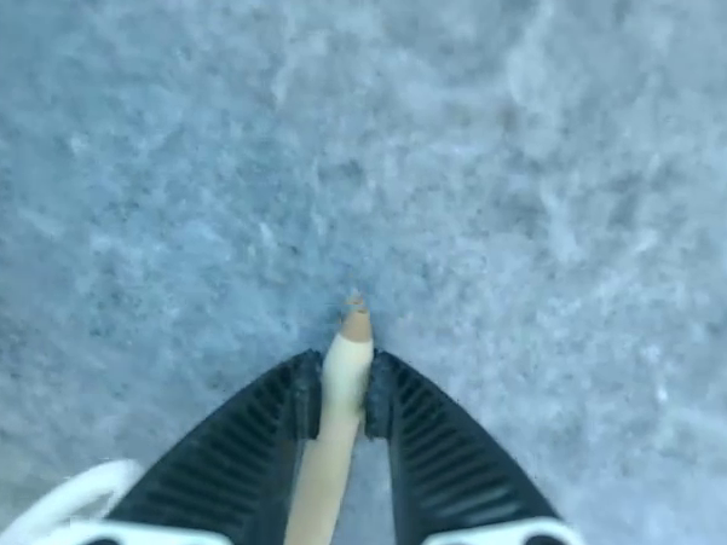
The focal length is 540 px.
Can you tell me whether the surface at (x=719, y=91) or the surface at (x=110, y=372) is closer to the camera? Answer in JSON.
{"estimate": "surface at (x=719, y=91)"}
camera to the surface at (x=269, y=91) distance pls
Measure in cm. Answer in JSON.
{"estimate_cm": 10.0}
What distance separates the surface at (x=110, y=372) from the wooden pencil at (x=341, y=376), in cm? Answer in JSON.
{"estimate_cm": 5.4}
How far from the camera would you say the wooden pencil at (x=341, y=376) is, in cm? Answer in JSON.
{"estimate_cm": 11.3}
distance camera the surface at (x=341, y=232)
Measure in cm. Answer in JSON.
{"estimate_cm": 10.8}
